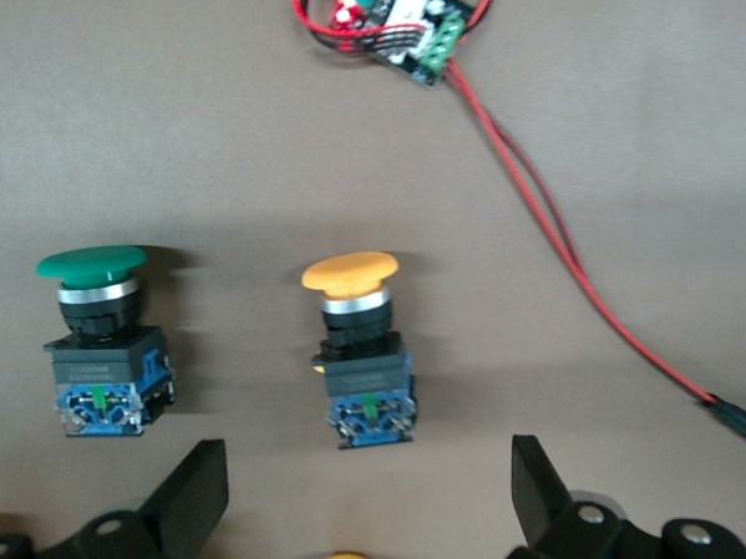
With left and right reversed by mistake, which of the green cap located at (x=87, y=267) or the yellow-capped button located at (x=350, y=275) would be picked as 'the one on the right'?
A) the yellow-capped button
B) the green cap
B

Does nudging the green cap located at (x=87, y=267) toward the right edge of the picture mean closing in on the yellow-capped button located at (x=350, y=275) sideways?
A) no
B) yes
B

